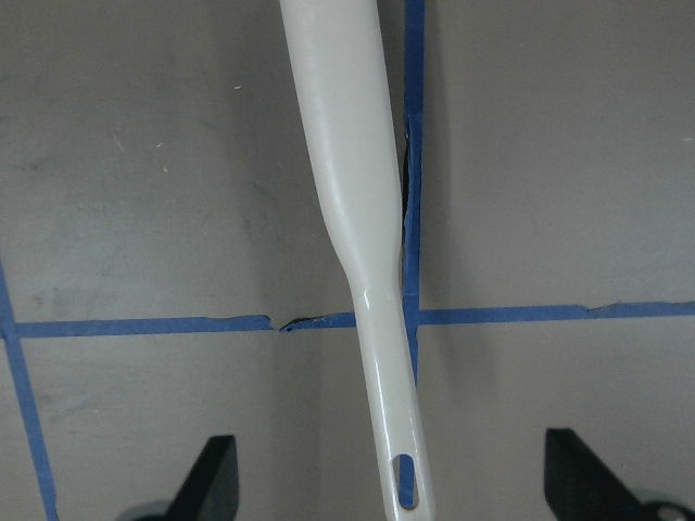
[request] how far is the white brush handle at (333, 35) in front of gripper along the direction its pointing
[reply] 5.9cm
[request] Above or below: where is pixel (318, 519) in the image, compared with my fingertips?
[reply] Below
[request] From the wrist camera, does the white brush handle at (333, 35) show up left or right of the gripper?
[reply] Left
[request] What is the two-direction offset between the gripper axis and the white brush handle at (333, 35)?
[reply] 1.9cm to the left, then 14.6cm up
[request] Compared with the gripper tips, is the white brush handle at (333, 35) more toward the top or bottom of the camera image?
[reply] Top
